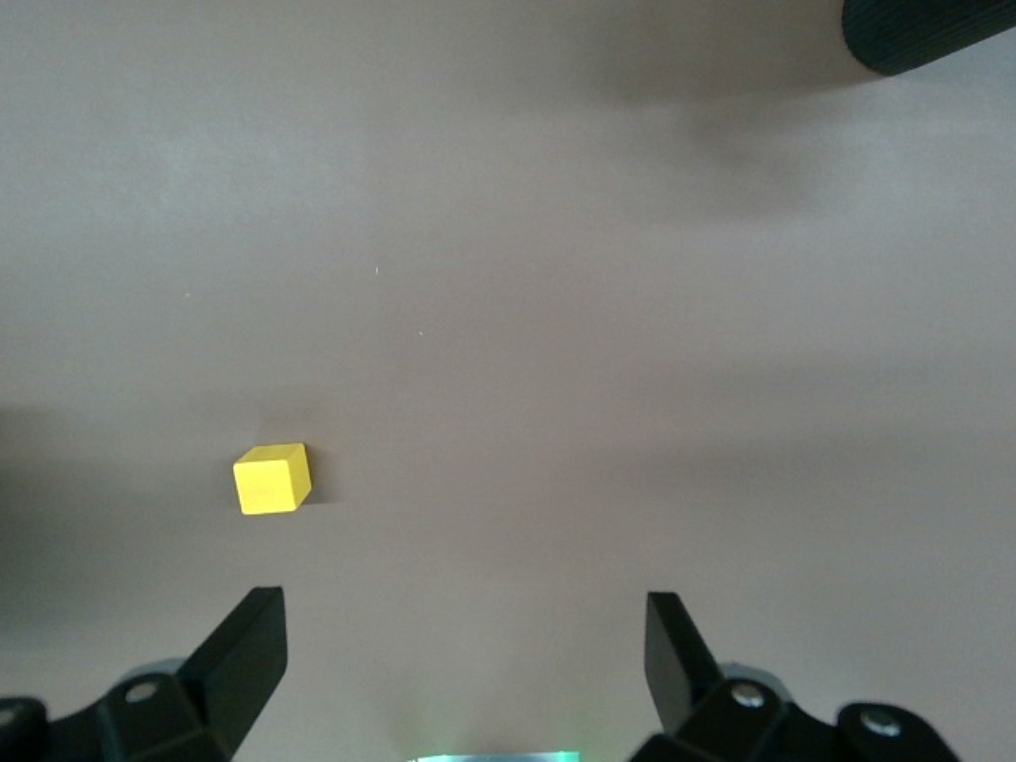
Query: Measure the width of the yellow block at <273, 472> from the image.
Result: 2.5 in
